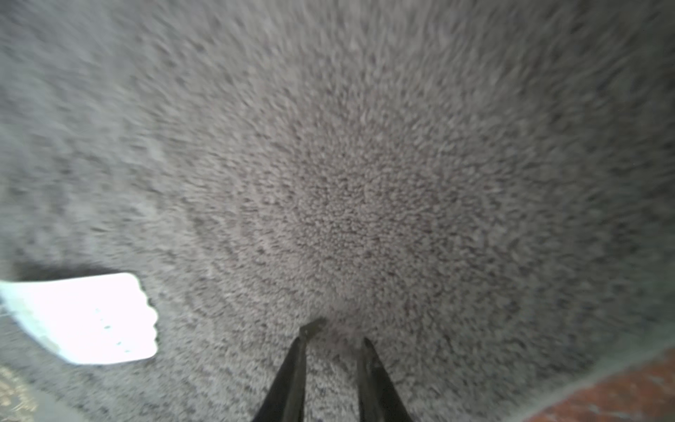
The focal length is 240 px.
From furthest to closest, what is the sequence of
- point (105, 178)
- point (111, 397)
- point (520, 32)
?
point (111, 397)
point (105, 178)
point (520, 32)

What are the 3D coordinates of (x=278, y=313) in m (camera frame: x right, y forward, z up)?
(-0.024, 0.112, -0.045)

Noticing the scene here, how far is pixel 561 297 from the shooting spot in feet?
0.321

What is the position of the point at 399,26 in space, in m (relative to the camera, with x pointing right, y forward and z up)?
(0.022, 0.075, 0.055)

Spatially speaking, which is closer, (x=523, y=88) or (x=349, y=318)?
(x=523, y=88)

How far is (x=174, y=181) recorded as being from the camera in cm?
9.4

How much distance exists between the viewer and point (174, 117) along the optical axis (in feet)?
0.288

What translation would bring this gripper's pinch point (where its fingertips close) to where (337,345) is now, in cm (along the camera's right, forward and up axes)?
(0.5, 2.2, -1.0)

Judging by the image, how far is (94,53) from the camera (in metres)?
0.085

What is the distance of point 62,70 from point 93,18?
22 millimetres

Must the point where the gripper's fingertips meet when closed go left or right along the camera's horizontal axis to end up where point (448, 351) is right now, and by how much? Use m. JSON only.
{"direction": "right", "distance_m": 0.057}

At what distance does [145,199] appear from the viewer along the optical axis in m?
0.097

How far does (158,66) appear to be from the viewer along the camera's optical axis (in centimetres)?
8.4

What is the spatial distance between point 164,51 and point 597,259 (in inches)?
6.88

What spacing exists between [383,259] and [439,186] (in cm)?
3.5

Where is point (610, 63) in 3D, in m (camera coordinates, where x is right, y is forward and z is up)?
(0.087, 0.073, 0.043)

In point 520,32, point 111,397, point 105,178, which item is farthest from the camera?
point 111,397

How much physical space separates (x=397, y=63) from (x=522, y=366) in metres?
0.136

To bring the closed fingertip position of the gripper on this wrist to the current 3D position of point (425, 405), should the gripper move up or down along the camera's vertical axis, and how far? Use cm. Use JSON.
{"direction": "down", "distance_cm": 4.3}

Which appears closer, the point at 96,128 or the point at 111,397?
the point at 96,128

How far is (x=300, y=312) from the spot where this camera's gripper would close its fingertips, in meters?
0.022

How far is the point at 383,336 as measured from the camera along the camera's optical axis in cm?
11.2

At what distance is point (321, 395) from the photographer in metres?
0.127

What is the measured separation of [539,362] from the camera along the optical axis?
0.109 meters

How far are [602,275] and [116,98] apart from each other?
0.196 meters

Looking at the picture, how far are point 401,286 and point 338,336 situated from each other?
39 mm

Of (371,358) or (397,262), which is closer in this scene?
(371,358)
